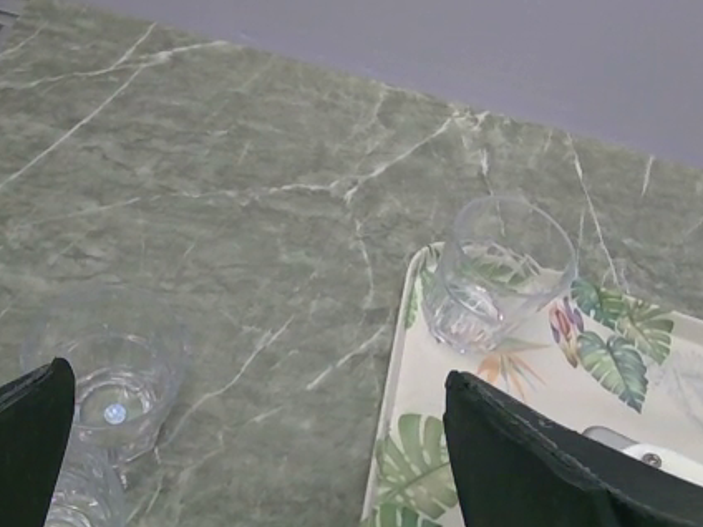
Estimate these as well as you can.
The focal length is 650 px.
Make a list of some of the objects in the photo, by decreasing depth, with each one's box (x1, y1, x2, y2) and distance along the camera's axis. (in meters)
- clear drinking glass: [423, 196, 577, 353]; 0.508 m
- clear drinking glass: [22, 283, 189, 464]; 0.433 m

